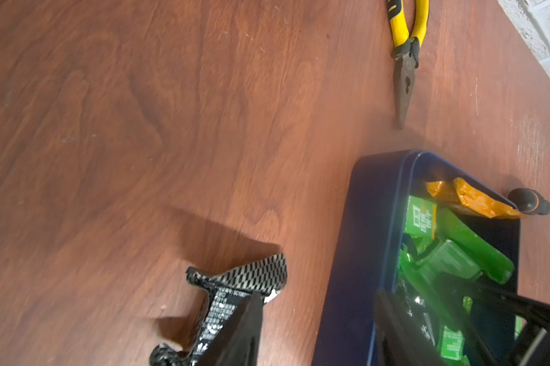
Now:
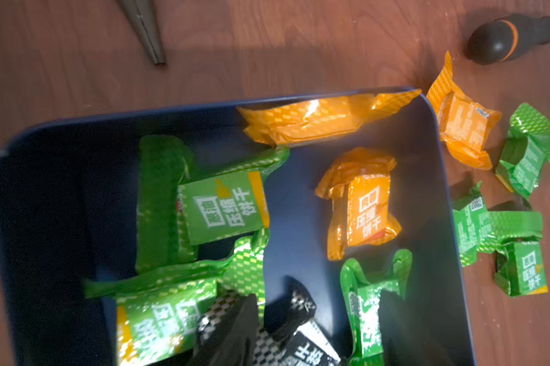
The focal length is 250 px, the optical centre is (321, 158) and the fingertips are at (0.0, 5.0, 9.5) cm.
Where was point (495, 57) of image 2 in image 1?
[524, 209]
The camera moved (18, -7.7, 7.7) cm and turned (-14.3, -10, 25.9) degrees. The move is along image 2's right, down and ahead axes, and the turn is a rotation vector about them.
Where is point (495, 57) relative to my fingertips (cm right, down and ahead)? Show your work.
Same point in image 1: (524, 209)
Lens distortion: small
Corrected for the turn = (524, 209) rotated by (14.3, 10, -25.9) degrees = (604, 26)
Parallax in x = 604 - 495 = 109 px
Pixels from centre = 604 - 321 = 283 px
Depth = (focal length * move right - pixels from centre * move ahead) / parallax = (250 * 18 - 283 * 7.7) / 109 = (4500 - 2179.1) / 109 = 2320.9 / 109 = 21.3 cm
Right of the camera ~ 14.9 cm
Down from the camera ~ -8.1 cm
From the fingertips = (right, down, depth) - fingertips = (14.9, -8.1, 21.3) - (0.0, 5.0, 9.5) = (14.9, -13.1, 11.8) cm
Would the fingertips close on that exact spot? no
